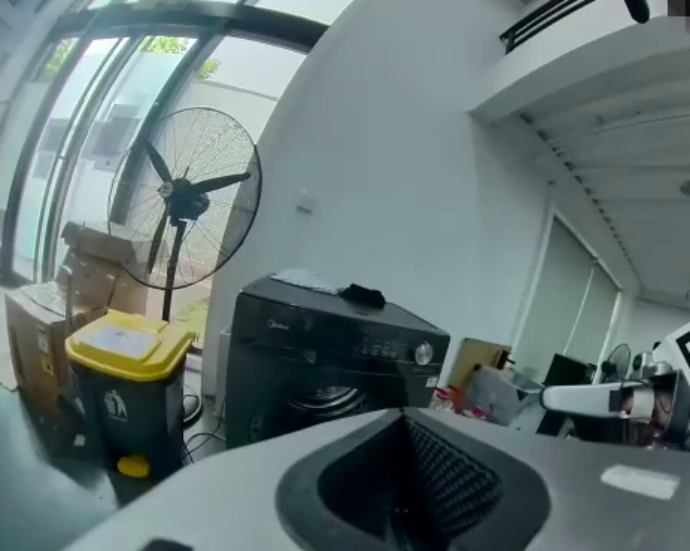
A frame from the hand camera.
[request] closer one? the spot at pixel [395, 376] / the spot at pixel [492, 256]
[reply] The spot at pixel [395, 376], I think.
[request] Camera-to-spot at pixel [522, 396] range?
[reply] That's 106.7 centimeters.
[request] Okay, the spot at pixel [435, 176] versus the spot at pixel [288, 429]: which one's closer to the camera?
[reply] That's the spot at pixel [288, 429].
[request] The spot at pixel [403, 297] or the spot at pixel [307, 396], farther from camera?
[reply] The spot at pixel [403, 297] is the more distant one.
